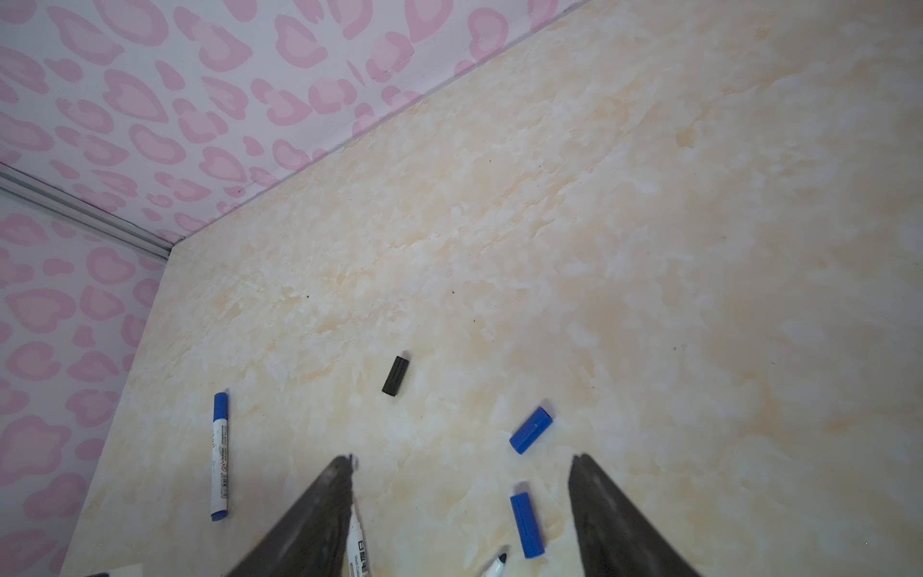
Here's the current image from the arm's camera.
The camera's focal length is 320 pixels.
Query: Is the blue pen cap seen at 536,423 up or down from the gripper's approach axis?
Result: down
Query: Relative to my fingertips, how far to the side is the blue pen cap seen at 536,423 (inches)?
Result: right: 2.4 inches
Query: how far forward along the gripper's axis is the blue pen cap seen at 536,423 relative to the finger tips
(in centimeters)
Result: roughly 10.9 centimeters
